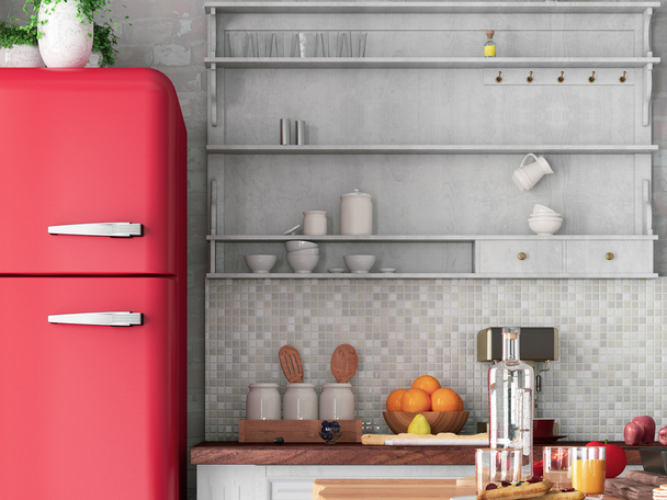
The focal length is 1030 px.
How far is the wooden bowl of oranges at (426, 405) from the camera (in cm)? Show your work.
Edges: (383, 414), (468, 414)
Actual span across the view: about 30.5 cm
Apparent span = 468 - 383 = 85 px
Distance from the camera = focal length * actual span / apparent span = 1030 * 30.5 / 85 = 369.6 cm
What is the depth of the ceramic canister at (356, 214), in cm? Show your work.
Edges: (356, 188), (356, 235)
Actual span across the view: about 17.2 cm
Apparent span = 235 - 188 = 47 px
Distance from the camera = focal length * actual span / apparent span = 1030 * 17.2 / 47 = 376.9 cm
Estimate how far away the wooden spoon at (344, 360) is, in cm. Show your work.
Edges: (344, 343), (344, 382)
Actual span across the view: about 14.5 cm
Apparent span = 382 - 343 = 39 px
Distance from the camera = focal length * actual span / apparent span = 1030 * 14.5 / 39 = 382.9 cm
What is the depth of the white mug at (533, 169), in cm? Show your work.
Edges: (514, 182), (546, 159)
Actual span across the view: about 14.2 cm
Apparent span = sqrt((546 - 514)^2 + (182 - 159)^2) = 39 px
Distance from the camera = focal length * actual span / apparent span = 1030 * 14.2 / 39 = 375.0 cm
